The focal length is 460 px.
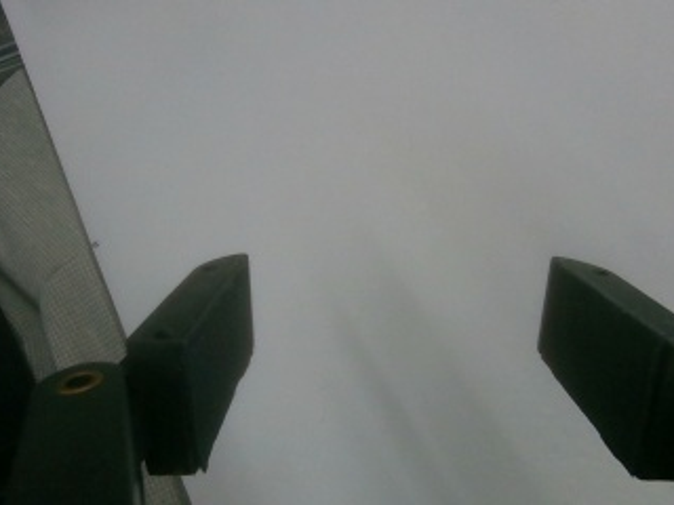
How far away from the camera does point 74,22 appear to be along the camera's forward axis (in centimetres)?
27.0

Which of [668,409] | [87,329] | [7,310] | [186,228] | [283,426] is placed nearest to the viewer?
[668,409]

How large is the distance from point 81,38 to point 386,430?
0.873 feet

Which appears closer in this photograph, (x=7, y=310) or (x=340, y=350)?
(x=340, y=350)

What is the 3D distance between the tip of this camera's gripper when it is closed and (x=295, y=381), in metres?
0.09

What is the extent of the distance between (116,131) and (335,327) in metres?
0.15

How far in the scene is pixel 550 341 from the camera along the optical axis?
3.90 inches

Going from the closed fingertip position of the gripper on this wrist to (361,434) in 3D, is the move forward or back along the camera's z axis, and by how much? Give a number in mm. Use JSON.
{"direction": "forward", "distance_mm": 59}

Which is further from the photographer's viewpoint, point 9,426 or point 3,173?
point 3,173

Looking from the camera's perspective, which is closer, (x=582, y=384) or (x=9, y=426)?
(x=582, y=384)

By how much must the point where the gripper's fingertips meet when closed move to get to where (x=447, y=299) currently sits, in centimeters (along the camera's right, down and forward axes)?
(3.3, 1.1, 7.9)

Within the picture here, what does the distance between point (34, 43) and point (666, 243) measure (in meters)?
0.34

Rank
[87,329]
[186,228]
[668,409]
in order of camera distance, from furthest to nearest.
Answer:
[87,329] → [186,228] → [668,409]

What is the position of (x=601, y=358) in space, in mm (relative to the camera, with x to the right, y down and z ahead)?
(48, 19, 80)

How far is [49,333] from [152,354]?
0.22m

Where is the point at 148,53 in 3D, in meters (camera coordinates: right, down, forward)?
(-0.104, -0.110, 0.257)

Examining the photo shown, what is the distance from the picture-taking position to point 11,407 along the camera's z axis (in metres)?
0.23

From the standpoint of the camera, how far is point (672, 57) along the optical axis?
0.24m

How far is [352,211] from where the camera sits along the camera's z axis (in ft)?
0.69

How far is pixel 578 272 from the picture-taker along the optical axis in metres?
0.09

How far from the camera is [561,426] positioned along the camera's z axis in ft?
0.55

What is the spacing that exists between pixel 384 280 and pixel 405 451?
6.8 cm

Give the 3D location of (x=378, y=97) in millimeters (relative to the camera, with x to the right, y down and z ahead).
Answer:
(22, -80, 237)

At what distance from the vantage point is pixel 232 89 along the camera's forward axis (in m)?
0.24

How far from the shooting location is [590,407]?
0.08 metres

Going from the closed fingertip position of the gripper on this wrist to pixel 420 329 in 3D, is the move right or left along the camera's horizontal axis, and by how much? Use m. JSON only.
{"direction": "right", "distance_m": 0.021}

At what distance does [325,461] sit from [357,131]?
0.15 meters
